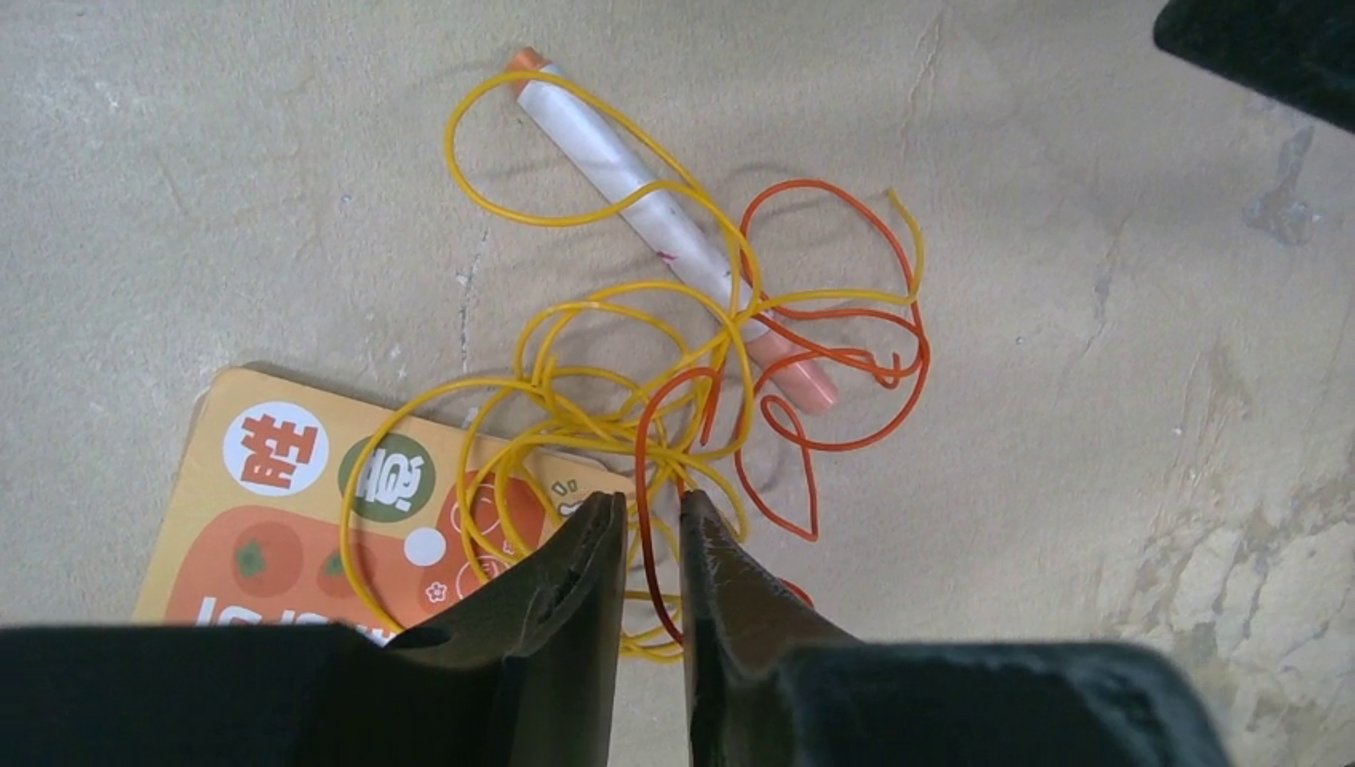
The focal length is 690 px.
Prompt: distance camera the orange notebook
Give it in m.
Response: The distance from the camera to the orange notebook is 0.159 meters.

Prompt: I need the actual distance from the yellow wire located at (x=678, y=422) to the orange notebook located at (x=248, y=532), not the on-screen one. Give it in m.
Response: The real-world distance between the yellow wire located at (x=678, y=422) and the orange notebook located at (x=248, y=532) is approximately 0.109 meters.

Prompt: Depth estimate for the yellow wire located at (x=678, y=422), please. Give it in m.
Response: The camera depth at the yellow wire located at (x=678, y=422) is 0.194 meters.

